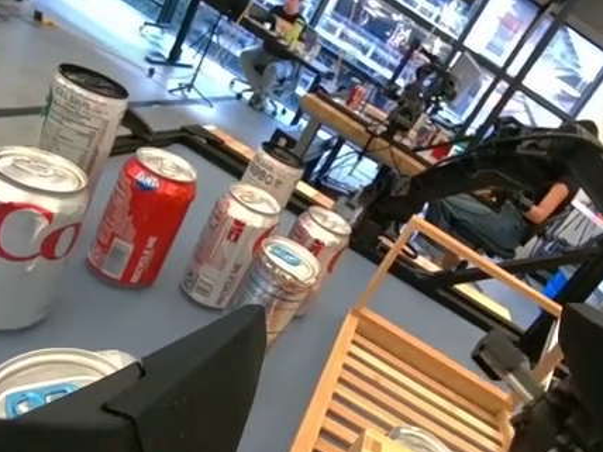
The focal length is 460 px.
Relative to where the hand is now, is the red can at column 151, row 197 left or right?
Easy: left.

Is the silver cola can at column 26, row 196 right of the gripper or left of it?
Left, no doubt.

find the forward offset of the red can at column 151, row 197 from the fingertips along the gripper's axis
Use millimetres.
The red can at column 151, row 197 is 272 mm ahead.

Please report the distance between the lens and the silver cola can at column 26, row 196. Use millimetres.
About 284 mm.

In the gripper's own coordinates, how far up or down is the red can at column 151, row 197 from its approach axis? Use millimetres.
Shift 36 mm down.

